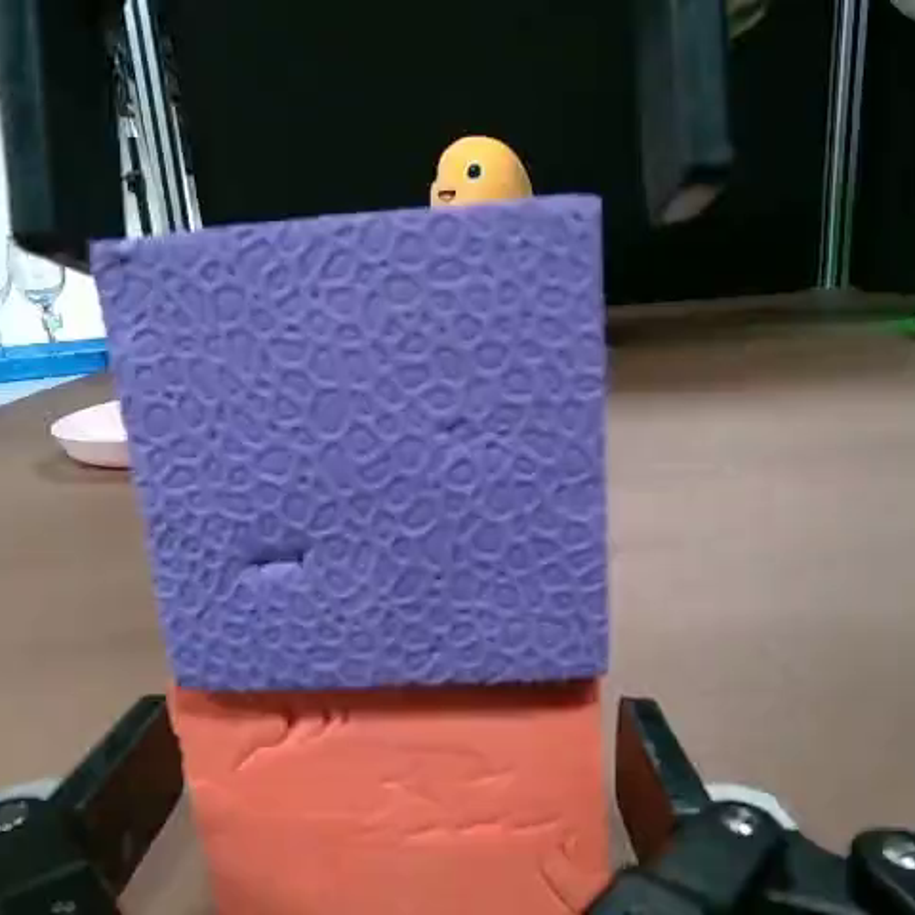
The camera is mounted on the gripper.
**I'm about to grab the purple block. How wide is it in inches? Reply in plain English.**
Around 2.4 inches, I'd say.

